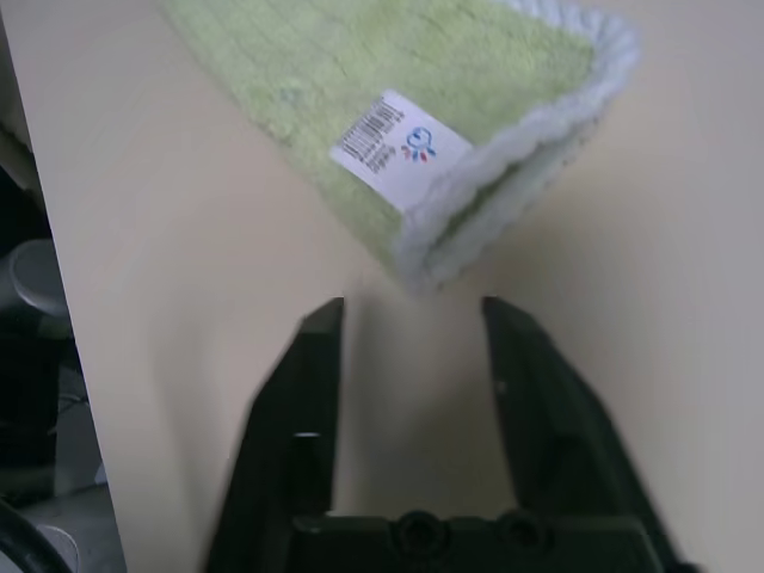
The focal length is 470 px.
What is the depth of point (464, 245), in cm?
15.6
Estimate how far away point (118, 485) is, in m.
0.18
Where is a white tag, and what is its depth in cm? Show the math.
Location: (398, 149)
Edges: (371, 186), (428, 114)
Size in the image = sqrt((428 - 371)**2 + (186 - 114)**2) = 92 px
Physical size ~ 3.3 cm
Distance from the camera = focal length * physical size / size in the image = 470 * 3.3 / 92 = 16.9 cm
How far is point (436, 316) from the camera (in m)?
0.16
